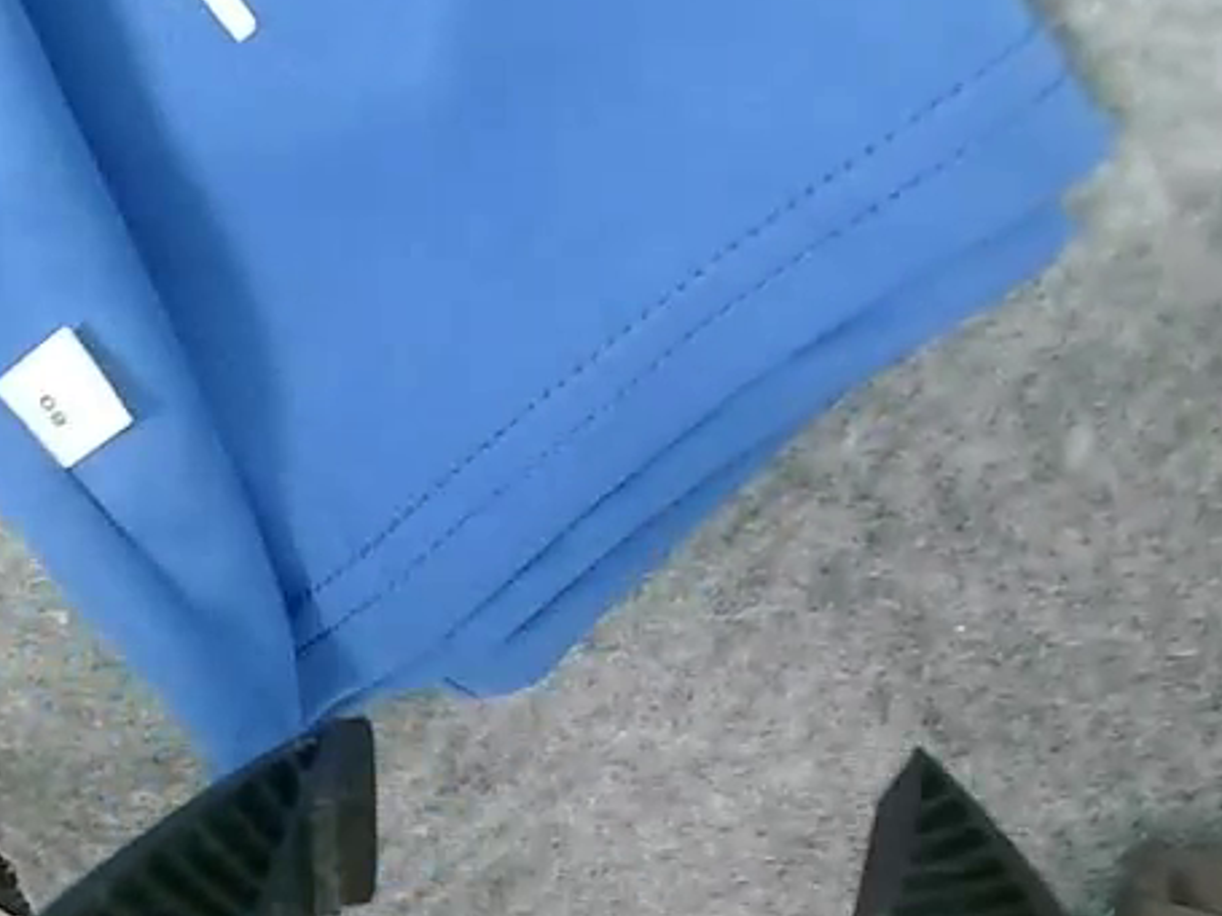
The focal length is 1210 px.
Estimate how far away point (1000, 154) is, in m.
0.16
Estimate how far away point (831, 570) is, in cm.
18.5
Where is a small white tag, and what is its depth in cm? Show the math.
Location: (65, 398)
Opposite edges: (28, 352), (102, 447)
Span in pixels = √((102 - 28)² + (447 - 352)²) = 120 px
Actual span ≈ 1.7 cm
Distance from the camera = focal length · actual span / span in pixels = 1210 · 1.7 / 120 = 17.1 cm
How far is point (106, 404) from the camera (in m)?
0.17
